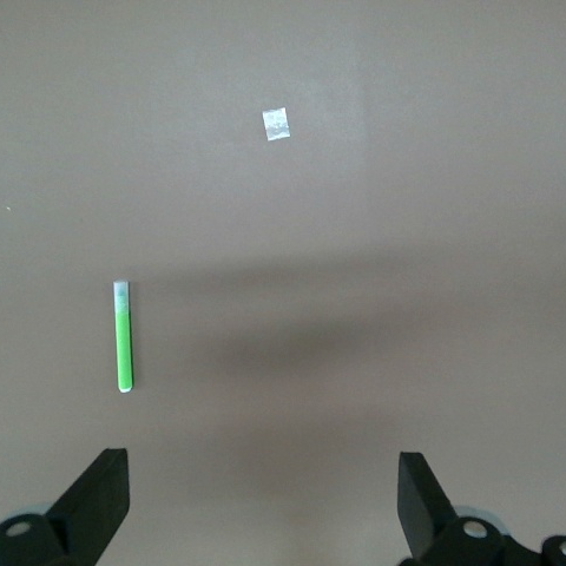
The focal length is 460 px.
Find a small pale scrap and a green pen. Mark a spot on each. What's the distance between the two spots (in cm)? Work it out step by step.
Small pale scrap: pixel (275, 118), depth ≈ 46.8 cm
Green pen: pixel (120, 285), depth ≈ 50.9 cm
Offset across the image ≈ 24.4 cm
Depth offset = 50.9 - 46.8 = 4.1 cm
Straight-line distance = √(offset across the image² + depth offset²) = √(24.4² + 4.1²) = 24.7 cm
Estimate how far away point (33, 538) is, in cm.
10.0
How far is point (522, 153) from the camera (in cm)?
48.3
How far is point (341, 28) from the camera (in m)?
0.448
